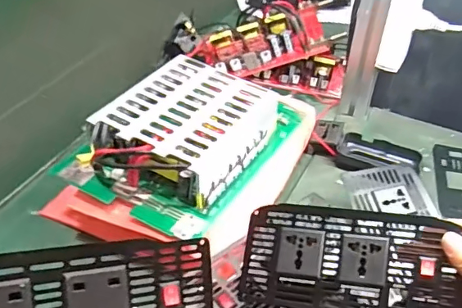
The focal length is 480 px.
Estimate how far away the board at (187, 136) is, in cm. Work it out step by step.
Opposite edges: (250, 82), (133, 218)
Physical size: about 20.2 cm
Apparent size = sqrt((250 - 133)^2 + (218 - 82)^2) = 179 px
Depth = focal length * physical size / apparent size = 480 * 20.2 / 179 = 54.2 cm
